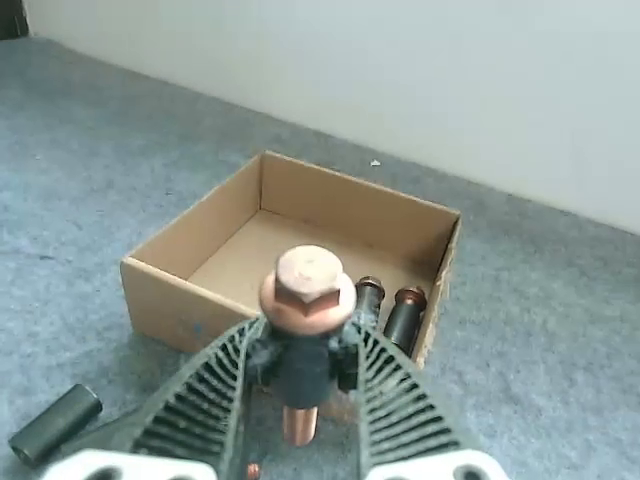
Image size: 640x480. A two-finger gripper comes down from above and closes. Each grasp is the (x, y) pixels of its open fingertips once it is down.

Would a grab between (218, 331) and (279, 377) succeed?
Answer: No

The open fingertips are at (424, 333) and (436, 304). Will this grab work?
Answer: No

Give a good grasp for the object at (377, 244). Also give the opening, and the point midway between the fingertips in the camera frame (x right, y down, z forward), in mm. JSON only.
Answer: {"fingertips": [[408, 310], [453, 326]], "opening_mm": 27, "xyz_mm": [59, 46, 266]}

